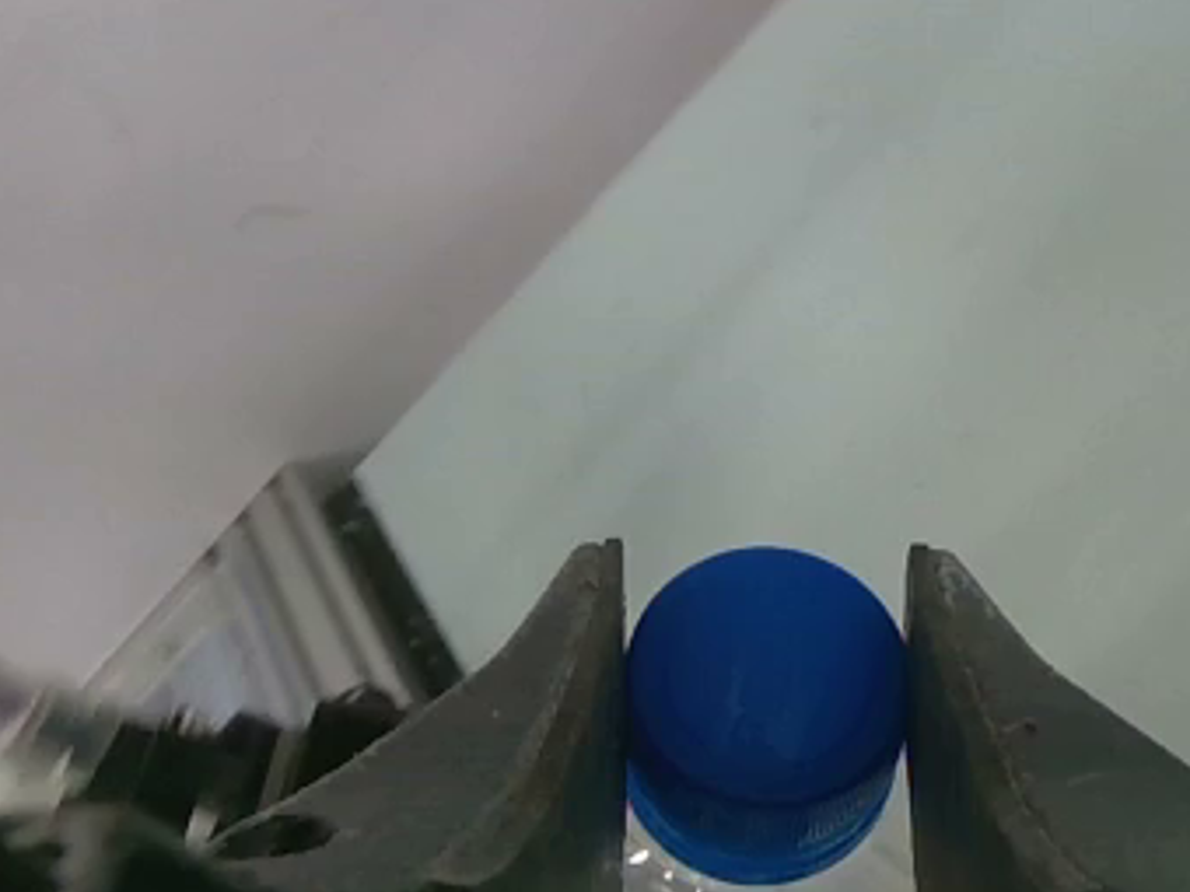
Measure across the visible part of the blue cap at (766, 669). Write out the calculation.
Physical span ≈ 3.3 cm
Edges: (766, 550), (766, 883)
Span in the image = 883 − 550 = 333 px
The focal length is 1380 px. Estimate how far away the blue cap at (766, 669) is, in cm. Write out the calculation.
Depth = focal length × physical span / span in the image = 1380 × 3.3 / 333 = 13.7 cm
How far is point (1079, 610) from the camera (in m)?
0.510
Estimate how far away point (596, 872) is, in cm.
8.8
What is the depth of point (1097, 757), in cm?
8.7
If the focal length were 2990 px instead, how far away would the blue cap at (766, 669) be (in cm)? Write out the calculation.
Depth = focal length × physical span / span in the image = 2990 × 3.3 / 333 = 29.6 cm
